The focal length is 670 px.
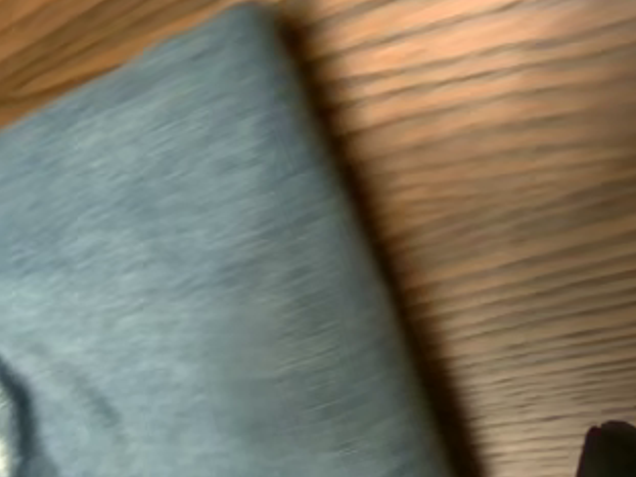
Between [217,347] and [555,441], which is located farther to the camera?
[217,347]

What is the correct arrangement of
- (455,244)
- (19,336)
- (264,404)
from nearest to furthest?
1. (455,244)
2. (264,404)
3. (19,336)

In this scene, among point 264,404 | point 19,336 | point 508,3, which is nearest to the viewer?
point 508,3

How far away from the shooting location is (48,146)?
8.00 inches

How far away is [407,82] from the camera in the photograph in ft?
0.553

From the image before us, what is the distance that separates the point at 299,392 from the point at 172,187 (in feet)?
0.230

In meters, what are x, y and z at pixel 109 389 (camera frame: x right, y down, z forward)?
(-0.073, 0.053, 0.229)

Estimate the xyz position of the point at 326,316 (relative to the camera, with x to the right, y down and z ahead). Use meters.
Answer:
(0.002, 0.021, 0.186)

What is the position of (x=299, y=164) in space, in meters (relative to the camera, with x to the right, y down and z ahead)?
(-0.005, -0.020, 0.175)

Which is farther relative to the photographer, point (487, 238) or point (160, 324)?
point (160, 324)

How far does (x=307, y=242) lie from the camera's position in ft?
0.596

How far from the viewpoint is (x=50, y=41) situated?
0.654 ft

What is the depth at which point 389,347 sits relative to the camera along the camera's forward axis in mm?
186

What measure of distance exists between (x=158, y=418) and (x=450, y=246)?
11.7 centimetres

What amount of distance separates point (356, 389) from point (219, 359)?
4.4 cm

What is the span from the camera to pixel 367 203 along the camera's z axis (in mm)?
181

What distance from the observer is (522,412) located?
18.4 centimetres

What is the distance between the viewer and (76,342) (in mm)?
228

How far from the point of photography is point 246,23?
0.561 ft

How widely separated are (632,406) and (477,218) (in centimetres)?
6.1

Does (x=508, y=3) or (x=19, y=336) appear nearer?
(x=508, y=3)

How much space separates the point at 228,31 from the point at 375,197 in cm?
5.9

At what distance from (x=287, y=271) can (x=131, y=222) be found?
52 millimetres
